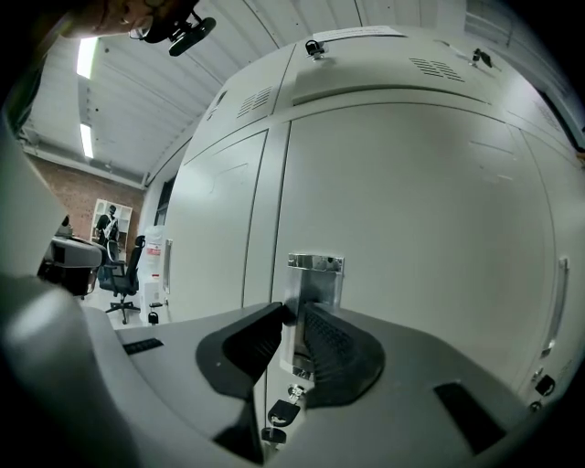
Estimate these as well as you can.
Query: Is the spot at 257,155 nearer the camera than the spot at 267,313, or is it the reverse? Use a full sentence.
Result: Of the two, the spot at 257,155 and the spot at 267,313, the one nearest the camera is the spot at 267,313.
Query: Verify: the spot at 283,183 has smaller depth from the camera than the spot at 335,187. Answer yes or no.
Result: no
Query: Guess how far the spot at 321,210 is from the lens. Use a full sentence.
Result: Along the camera's viewing axis, the spot at 321,210 is 0.099 m out.
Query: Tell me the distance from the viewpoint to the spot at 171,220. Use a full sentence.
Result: In this image, the depth of the spot at 171,220 is roughly 0.229 m.
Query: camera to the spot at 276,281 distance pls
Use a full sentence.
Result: From where the picture was taken, the spot at 276,281 is about 0.105 m away.
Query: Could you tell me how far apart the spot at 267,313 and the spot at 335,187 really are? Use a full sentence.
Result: The actual distance between the spot at 267,313 and the spot at 335,187 is close to 0.101 m.
